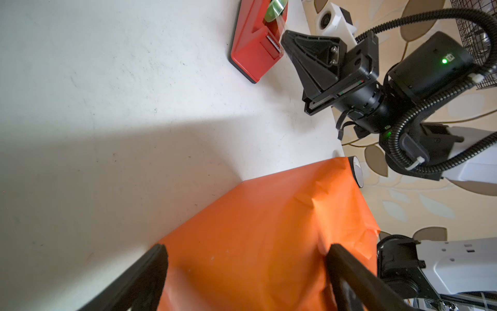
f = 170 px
> In the wrist cam, what up/down offset separates the end effector's pointing axis from the red tape dispenser at (256, 53)?
up: 3.9in
> Operator check: the red tape dispenser at (256, 53) left or right of TCP?
right
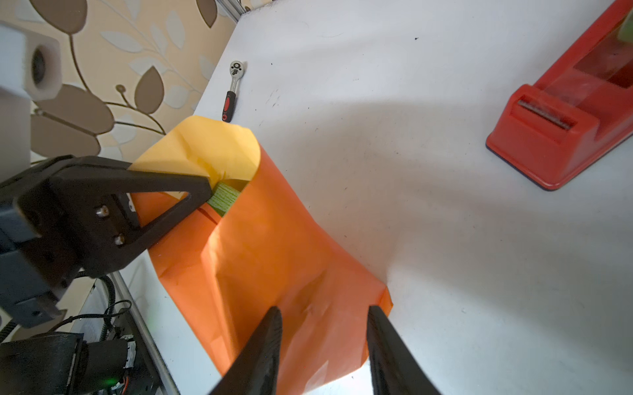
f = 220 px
> In the wrist cam, what up/down offset separates the end effector's pointing axis from the red tape dispenser at (565, 119)?
up: 2.6in
> Operator check: the red tape dispenser at (565, 119) left or right of TCP?
right
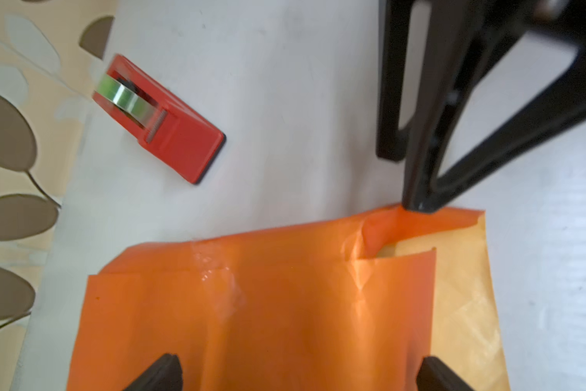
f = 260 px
> In the wrist cam, what up/down offset separates the end effector's pointing axis from the red tape dispenser at (176, 134)?
up: 2.0in
> Operator check: the red tape dispenser at (176, 134) left or right of TCP?
left
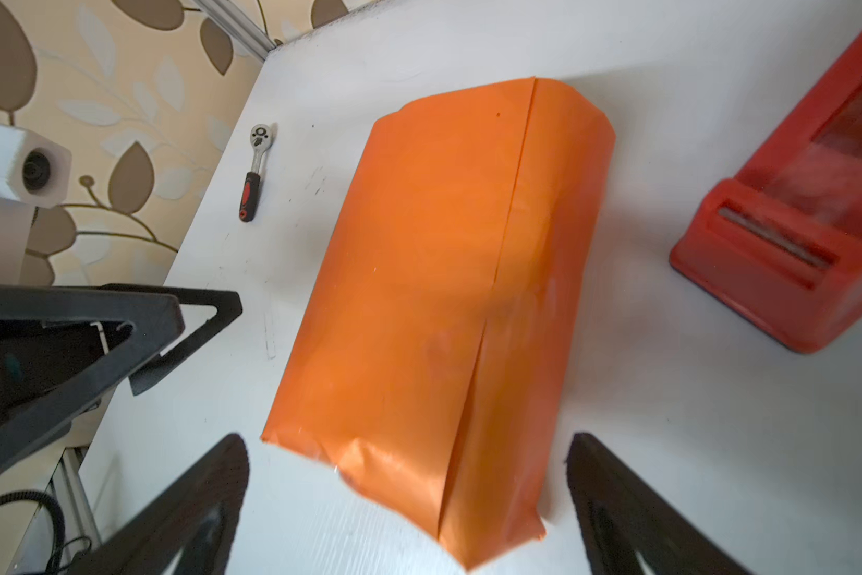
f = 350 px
> In the wrist cam, what up/down offset separates the end effector's pointing axis from the red tape dispenser at (787, 245)?
up: 1.6in
> Operator check: the red tape dispenser at (787, 245) left or right of TCP?
right
